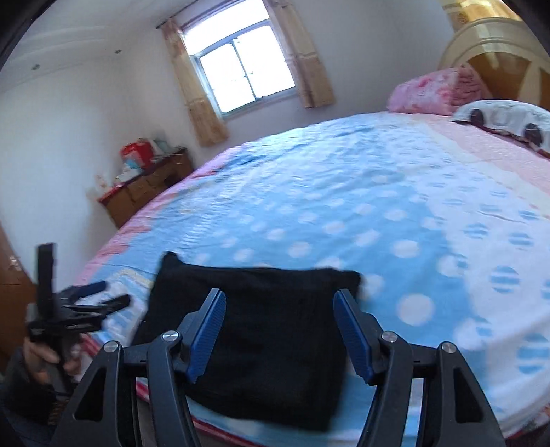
The image puts the spot at (310, 93) at a depth of 1.8 m.
The distance separating the spot at (310, 93) and the spot at (273, 371) is roughly 2.2 m.
Measured from the camera, the spot at (338, 299) is 0.1 m away.
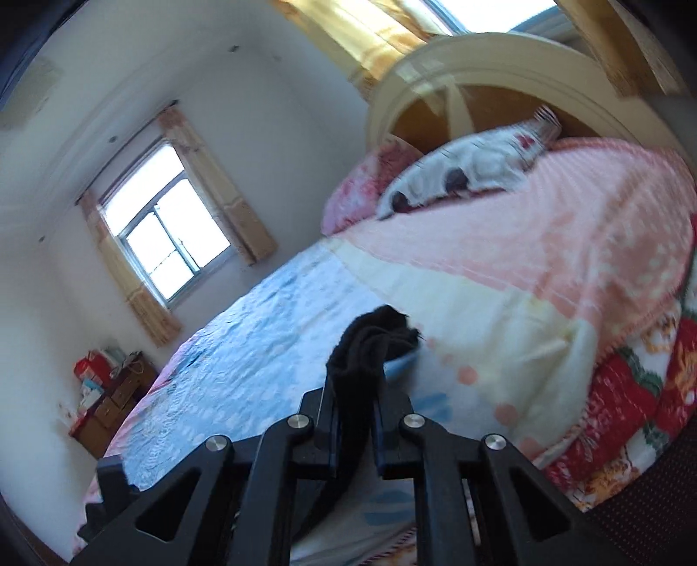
The image puts the spot at (230, 171) at a depth of 2.0 m.
The distance separating the spot at (230, 171) and the spot at (173, 377) is roughly 1.9 m.
Measured from the camera, the spot at (183, 224) is 2.1 m away.
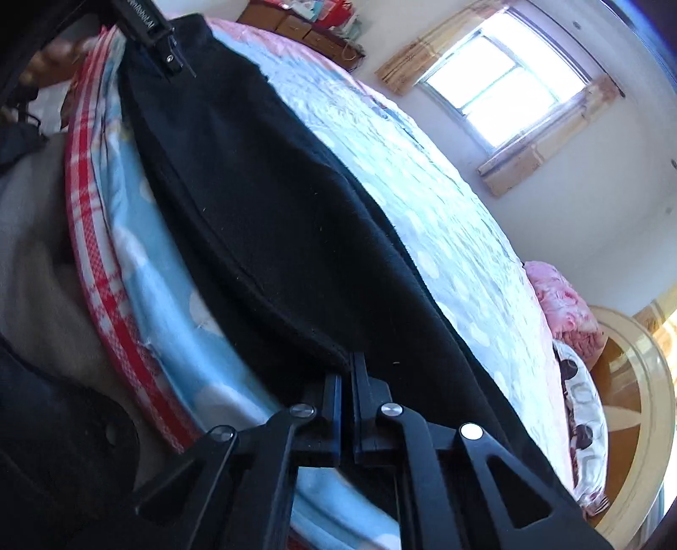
The image puts the spot at (461, 224) at a depth of 0.5 m.
The distance separating the spot at (461, 224) and the spot at (384, 375) is roughly 0.5 m.
Measured from the camera, the spot at (397, 165) is 0.4 m away.
